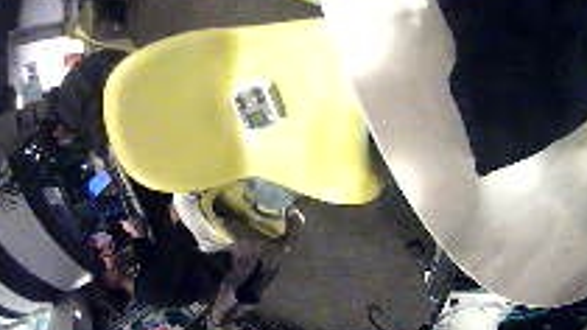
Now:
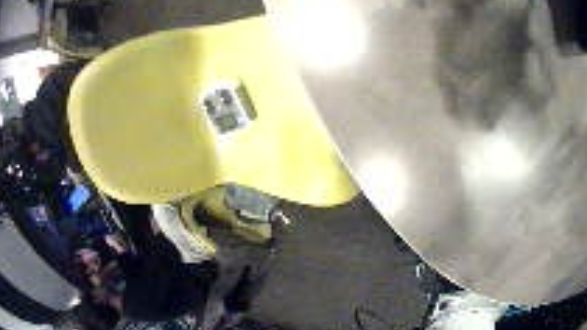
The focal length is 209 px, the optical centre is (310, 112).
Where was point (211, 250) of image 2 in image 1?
[226, 241]
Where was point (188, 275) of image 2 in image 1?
[203, 264]
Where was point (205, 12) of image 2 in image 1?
[234, 12]
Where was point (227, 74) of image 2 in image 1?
[260, 73]
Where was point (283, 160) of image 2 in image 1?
[309, 158]
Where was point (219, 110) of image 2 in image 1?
[250, 107]
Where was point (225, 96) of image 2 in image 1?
[257, 94]
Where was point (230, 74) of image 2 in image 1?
[263, 73]
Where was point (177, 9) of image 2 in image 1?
[206, 7]
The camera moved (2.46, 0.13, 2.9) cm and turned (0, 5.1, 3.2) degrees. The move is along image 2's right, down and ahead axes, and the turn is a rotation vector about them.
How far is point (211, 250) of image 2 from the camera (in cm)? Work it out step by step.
In image 1: (226, 241)
Lens distortion: too large to triangulate
Estimated depth ≈ 90.4 cm
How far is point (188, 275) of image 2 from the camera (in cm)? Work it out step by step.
In image 1: (203, 264)
Lens distortion: too large to triangulate
Estimated depth ≈ 78.0 cm
